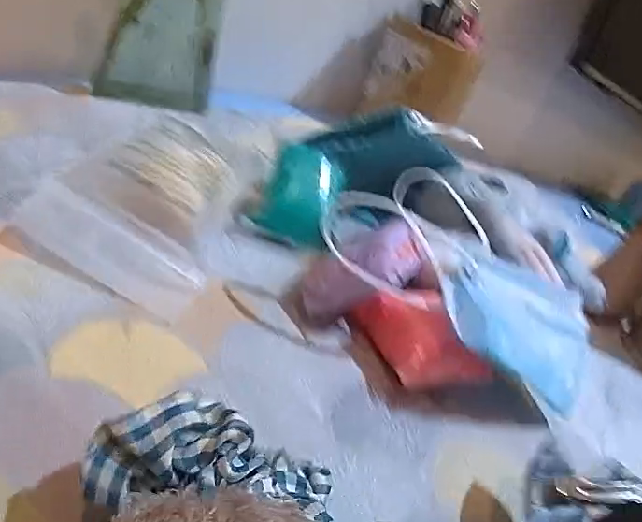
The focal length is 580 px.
- more remote of the blue face mask @ column 519, row 327 and the vase @ column 164, row 28: vase
- point-to-point distance the bow @ column 565, row 514–the teal basket @ column 349, row 162 (cm): 22.2
- depth to the point at column 1, row 217 (cm): 23.8
- farther of the point at column 320, row 274 and the teal basket @ column 349, row 162: teal basket @ column 349, row 162
- the blue-and-white gingham scrunchie @ column 192, row 458 z distance from camera (cm): 12.2
- viewer distance to the red pouch @ column 416, row 337 (cm): 23.6
- the point at column 464, row 233 / the blue face mask @ column 519, row 327 distance (cm): 8.2
- more distant: the bow @ column 565, row 514 or the point at column 464, row 233: point at column 464, row 233
